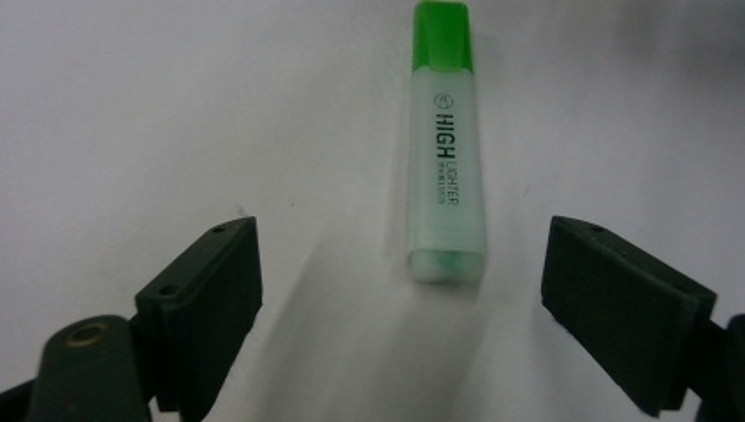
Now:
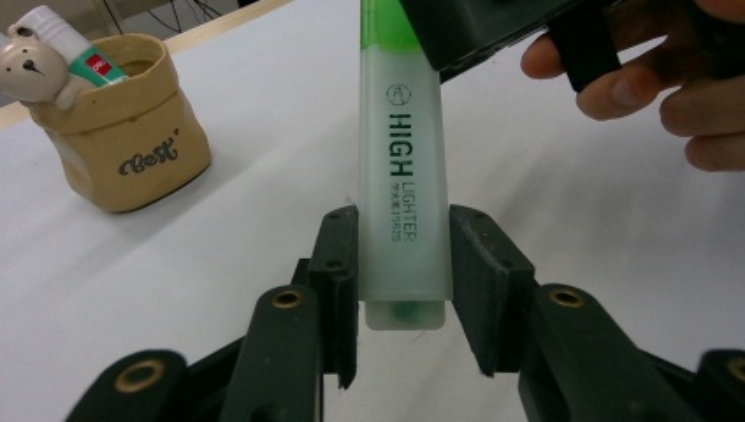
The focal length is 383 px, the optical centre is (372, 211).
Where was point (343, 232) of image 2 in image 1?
on the gripper
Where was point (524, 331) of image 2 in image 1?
on the gripper
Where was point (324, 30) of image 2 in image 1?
out of view
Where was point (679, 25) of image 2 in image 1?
out of view
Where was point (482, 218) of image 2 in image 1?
on the gripper
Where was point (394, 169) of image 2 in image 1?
moved
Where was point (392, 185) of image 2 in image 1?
moved
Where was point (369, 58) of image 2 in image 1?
moved
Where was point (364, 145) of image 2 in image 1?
moved
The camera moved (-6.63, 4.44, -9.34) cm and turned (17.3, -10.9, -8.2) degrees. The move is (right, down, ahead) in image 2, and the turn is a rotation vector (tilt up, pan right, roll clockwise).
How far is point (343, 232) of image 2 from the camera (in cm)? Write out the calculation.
Match in image 1: it moves with the camera, so can't triangulate
Estimated depth ≈ 8.2 cm
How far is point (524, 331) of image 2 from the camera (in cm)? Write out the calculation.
Match in image 1: it moves with the camera, so can't triangulate
Estimated depth ≈ 6.9 cm
